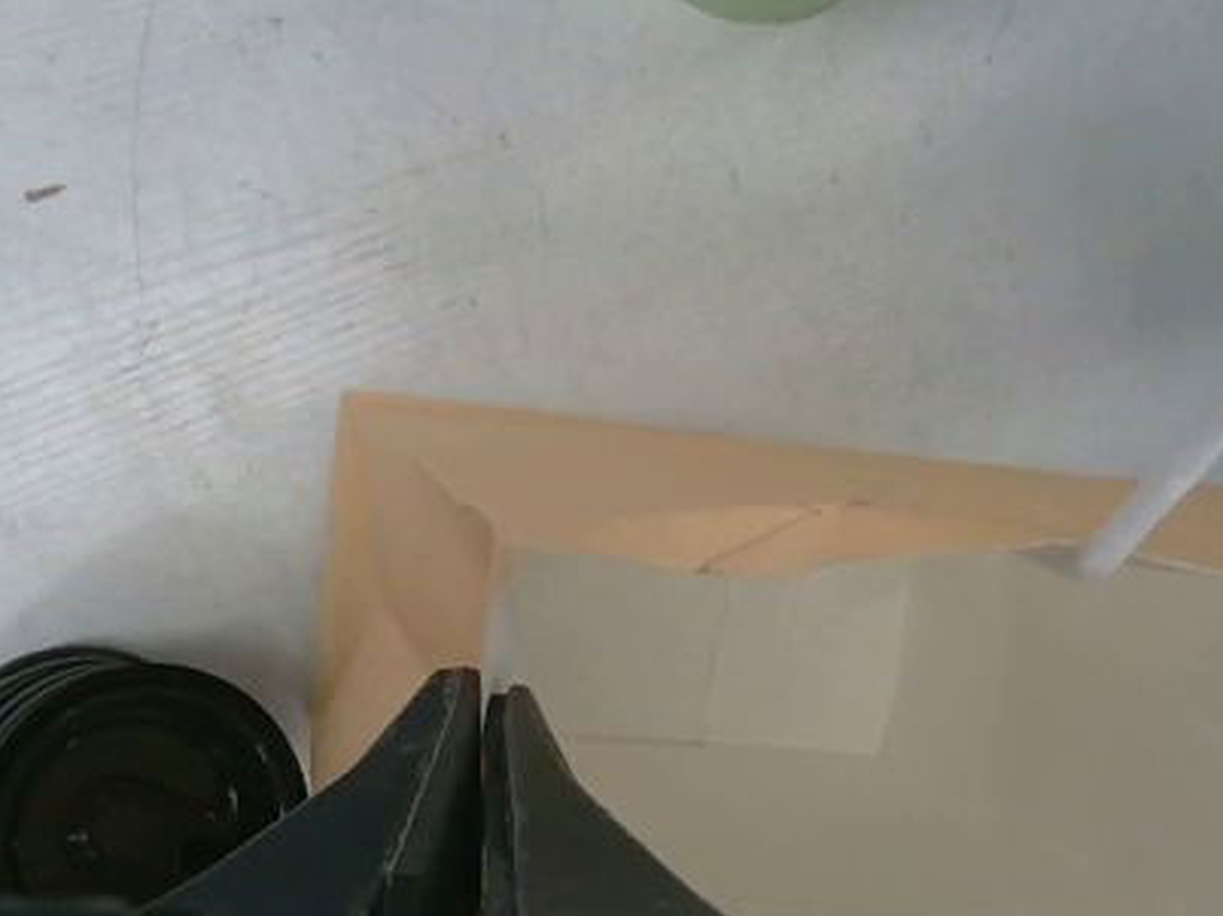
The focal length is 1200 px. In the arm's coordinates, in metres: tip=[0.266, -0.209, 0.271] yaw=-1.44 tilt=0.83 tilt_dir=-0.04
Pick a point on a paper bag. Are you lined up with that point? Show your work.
Paper bag: at (810, 661)
Where the gripper would land if it went straight down: (378, 564)
Offset right in the image: about 0.154 m
Offset up in the image: about -0.035 m
Image right, in the arm's axes = (cos(yaw), sin(yaw)) = (cos(-1.44), sin(-1.44)) = (0.130, -0.991)
Image up, in the arm's axes = (-sin(yaw), cos(yaw)) = (0.991, 0.130)
Move = offset right * image right + offset up * image up = 0.154 * (0.130, -0.991) + (-0.035) * (0.991, 0.130) = (-0.015, -0.157) m
Goal = tip + move = (0.266, -0.209) + (-0.015, -0.157) = (0.251, -0.366) m
Distance to move = sqrt((-0.015)^2 + (-0.157)^2) = 0.158 m
Lined up (within 0.02 m)? 0.158 >= 0.02, so no
